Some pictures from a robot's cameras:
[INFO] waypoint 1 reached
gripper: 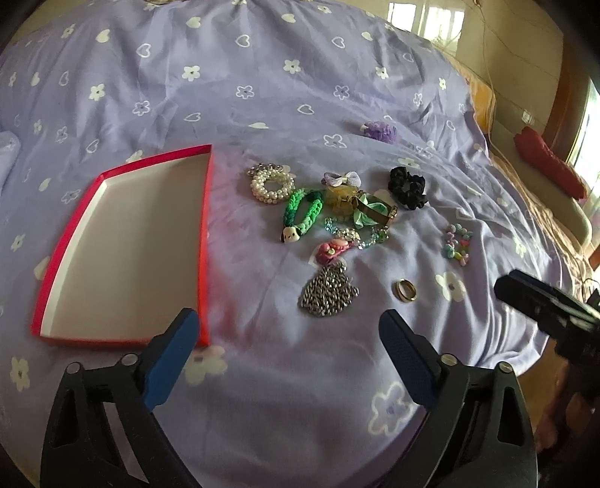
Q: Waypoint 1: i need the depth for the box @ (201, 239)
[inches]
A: Around 8 inches
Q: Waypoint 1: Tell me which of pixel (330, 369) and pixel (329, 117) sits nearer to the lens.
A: Pixel (330, 369)
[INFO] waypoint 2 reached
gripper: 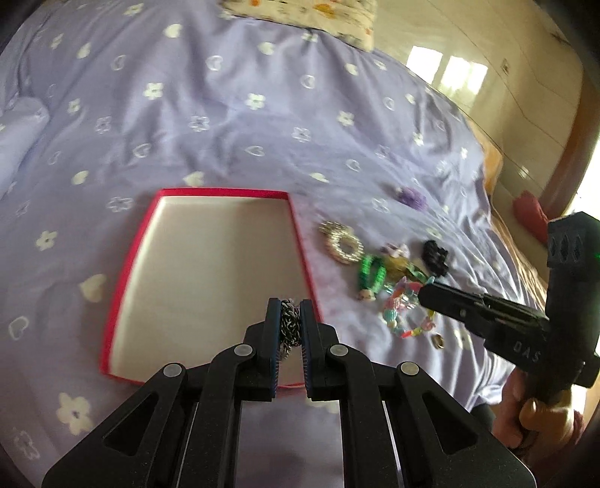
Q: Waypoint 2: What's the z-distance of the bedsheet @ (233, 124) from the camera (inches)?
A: Around 18 inches
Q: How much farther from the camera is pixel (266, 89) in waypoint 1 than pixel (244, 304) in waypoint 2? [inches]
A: 8 inches
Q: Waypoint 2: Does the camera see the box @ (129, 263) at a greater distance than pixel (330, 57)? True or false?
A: False
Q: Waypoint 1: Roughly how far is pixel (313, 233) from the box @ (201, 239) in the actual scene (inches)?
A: Around 5 inches
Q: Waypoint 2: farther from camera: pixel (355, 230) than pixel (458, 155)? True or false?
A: False
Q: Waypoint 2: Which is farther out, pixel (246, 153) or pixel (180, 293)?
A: Pixel (246, 153)
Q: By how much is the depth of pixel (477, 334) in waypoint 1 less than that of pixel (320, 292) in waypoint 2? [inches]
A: 5 inches
